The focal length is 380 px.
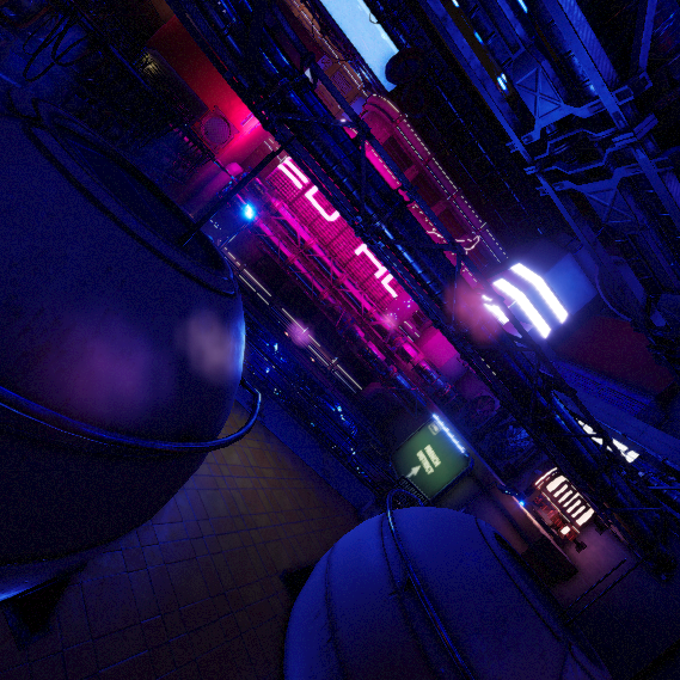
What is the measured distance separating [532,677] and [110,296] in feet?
29.4

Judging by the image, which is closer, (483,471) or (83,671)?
(83,671)

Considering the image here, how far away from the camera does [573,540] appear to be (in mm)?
20810

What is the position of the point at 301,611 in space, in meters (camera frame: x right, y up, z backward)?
(-0.86, -6.20, -9.05)

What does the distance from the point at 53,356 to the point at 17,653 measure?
14.7 feet

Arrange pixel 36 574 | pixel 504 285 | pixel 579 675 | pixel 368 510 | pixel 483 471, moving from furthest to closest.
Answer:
pixel 504 285 → pixel 483 471 → pixel 368 510 → pixel 579 675 → pixel 36 574

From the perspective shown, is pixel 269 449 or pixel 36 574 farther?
pixel 269 449

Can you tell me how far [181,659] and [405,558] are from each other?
4357 millimetres

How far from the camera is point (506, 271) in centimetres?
4208

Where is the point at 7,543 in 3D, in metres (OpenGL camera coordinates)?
(-3.49, -2.13, -4.22)

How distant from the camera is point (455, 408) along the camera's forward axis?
37.3 metres

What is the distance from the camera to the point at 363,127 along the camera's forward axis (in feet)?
37.6

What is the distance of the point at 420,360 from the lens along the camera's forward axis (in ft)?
119

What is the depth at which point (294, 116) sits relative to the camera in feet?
37.2

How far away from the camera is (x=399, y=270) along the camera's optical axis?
13015 mm

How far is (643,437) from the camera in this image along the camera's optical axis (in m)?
23.2

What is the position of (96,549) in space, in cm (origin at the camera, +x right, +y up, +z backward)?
(-332, -284, -545)

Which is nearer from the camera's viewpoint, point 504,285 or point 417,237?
point 417,237

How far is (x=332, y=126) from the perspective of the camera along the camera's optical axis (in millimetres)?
12591

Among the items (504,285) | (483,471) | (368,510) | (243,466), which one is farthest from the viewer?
(504,285)

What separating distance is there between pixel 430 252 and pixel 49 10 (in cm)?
1968

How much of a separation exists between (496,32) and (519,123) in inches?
64.1

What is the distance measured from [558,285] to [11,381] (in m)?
46.0
